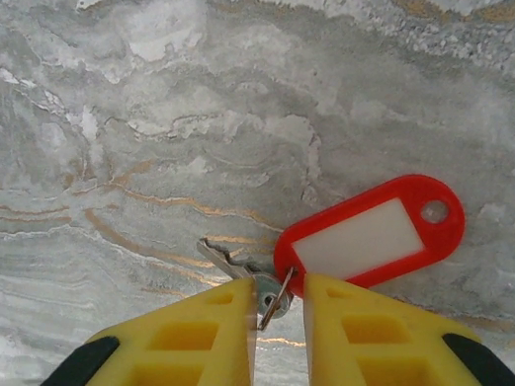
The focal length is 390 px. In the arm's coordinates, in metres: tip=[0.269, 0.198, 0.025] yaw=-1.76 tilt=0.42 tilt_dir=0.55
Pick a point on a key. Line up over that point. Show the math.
Key: at (221, 258)
Going straight down, the gripper lands at: (290, 278)
Offset right in the image ≈ -0.020 m
Offset up in the image ≈ 0.003 m
Image right, in the arm's axes = (cos(yaw), sin(yaw)) = (cos(-1.76), sin(-1.76)) = (-0.188, -0.982)
Image up, in the arm's axes = (-sin(yaw), cos(yaw)) = (0.982, -0.188)
Move = offset right × image right + offset up × image up = -0.020 × (-0.188, -0.982) + 0.003 × (0.982, -0.188) = (0.007, 0.019) m
Target = tip + move = (0.269, 0.198) + (0.007, 0.019) = (0.276, 0.217) m
Length of the move = √(0.007² + 0.019²) = 0.02025 m
Lined up before moving (within 0.02 m)? 0.02025 ≥ 0.02, so no
